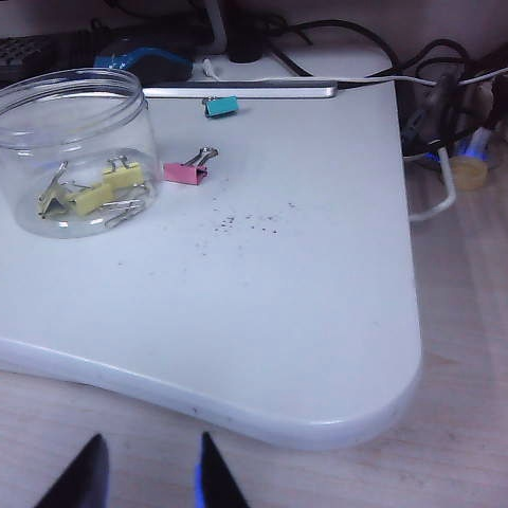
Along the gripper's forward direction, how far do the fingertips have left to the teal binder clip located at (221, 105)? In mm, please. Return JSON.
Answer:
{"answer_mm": 342}
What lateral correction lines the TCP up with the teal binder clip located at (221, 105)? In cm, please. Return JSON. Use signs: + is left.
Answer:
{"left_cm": -1.9}
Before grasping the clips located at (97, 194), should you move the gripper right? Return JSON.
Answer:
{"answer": false}
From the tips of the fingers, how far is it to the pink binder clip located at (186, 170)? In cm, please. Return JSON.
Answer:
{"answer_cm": 24.2}
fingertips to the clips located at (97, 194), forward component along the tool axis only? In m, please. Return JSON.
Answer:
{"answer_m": 0.191}
